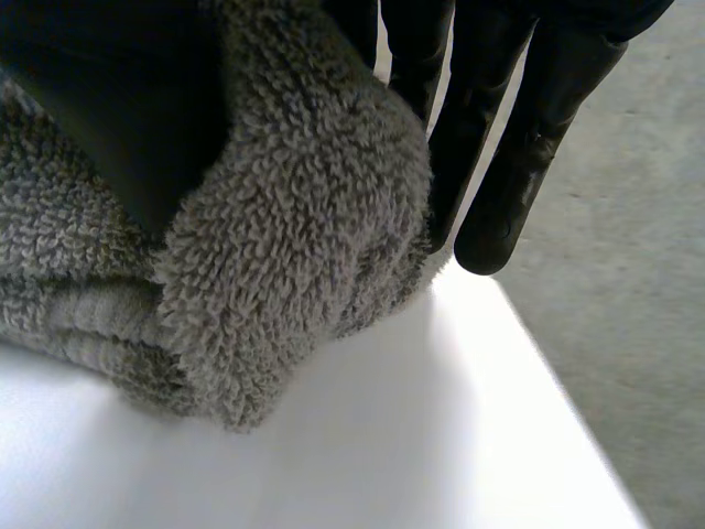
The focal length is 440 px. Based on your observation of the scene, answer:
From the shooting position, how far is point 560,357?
1.857 ft

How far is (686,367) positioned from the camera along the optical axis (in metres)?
0.559

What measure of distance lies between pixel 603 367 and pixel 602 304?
0.095m

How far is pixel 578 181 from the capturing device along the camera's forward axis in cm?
48.0

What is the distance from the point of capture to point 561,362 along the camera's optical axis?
56.9 cm

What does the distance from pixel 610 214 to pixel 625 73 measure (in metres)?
0.149

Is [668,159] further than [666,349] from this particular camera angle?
No

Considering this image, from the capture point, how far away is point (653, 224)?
49.2 centimetres

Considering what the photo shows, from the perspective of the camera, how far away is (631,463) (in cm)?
62.4

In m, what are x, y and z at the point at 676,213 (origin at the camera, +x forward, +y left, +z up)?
(0.485, -0.371, 0.054)

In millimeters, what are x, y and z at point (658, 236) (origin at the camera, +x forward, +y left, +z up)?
(497, -358, 28)

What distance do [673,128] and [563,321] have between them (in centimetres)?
24.6

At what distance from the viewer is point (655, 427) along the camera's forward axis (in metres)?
0.597

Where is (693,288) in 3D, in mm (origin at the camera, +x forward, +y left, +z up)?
(518, -415, -33)

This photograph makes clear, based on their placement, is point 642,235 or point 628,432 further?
point 628,432

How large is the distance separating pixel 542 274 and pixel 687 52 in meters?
0.264

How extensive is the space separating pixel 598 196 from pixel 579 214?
27 mm

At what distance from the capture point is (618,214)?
1.609 ft

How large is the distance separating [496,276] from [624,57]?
262 millimetres

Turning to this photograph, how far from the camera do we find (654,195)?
480 millimetres
